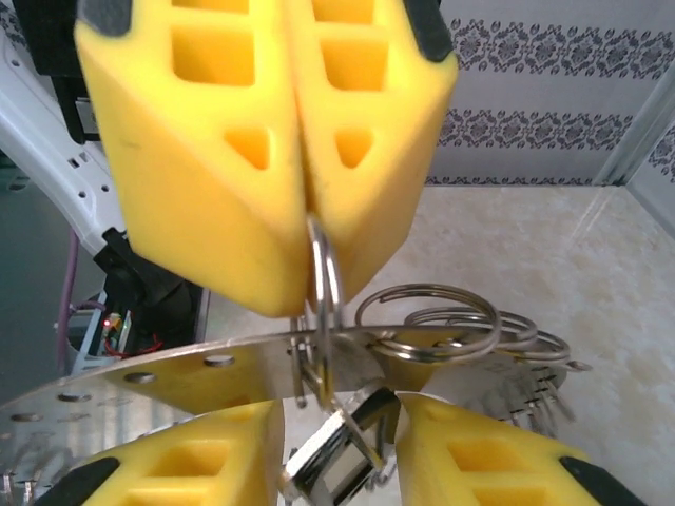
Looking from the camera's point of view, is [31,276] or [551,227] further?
[551,227]

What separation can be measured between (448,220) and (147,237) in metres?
0.611

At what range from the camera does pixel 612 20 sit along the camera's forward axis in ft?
1.960

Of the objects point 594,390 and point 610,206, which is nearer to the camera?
point 594,390

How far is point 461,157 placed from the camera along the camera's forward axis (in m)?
0.746

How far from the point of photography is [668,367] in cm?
48.5

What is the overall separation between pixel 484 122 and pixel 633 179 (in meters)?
0.326

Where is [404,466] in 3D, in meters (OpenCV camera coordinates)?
(0.013, 0.040, 0.079)

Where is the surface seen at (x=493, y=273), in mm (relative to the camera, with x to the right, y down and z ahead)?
(213, 22, 568)

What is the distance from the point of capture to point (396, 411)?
9.0cm

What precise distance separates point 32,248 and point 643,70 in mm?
939

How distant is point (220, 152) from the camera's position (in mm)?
45

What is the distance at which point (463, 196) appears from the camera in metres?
0.685

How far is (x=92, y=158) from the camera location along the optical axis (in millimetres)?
351

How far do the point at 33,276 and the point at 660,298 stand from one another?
32.04 inches

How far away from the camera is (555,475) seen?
59 mm

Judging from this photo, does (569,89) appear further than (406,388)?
Yes
